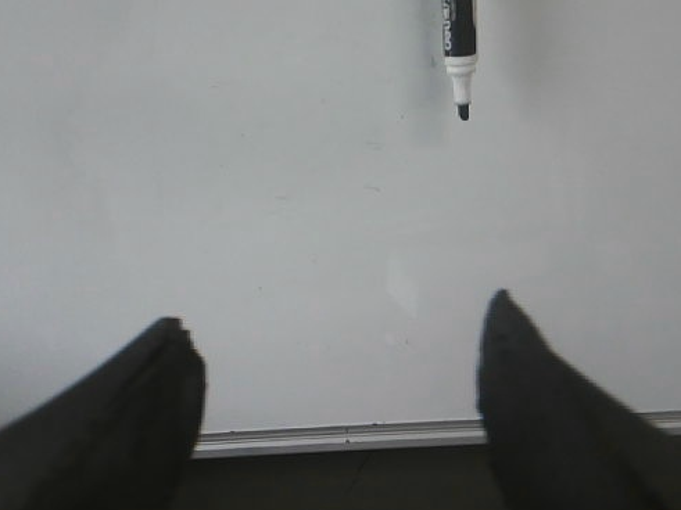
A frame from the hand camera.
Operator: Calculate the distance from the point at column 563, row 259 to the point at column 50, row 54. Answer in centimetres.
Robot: ~27.7 centimetres
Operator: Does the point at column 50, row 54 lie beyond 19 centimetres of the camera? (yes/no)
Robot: Yes
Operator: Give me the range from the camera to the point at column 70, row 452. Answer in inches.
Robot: ~3.1 inches
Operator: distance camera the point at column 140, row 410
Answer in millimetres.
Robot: ~96 millimetres
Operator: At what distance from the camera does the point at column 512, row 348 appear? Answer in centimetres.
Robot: ~10.5 centimetres
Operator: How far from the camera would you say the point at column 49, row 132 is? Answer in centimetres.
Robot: ~32.7 centimetres
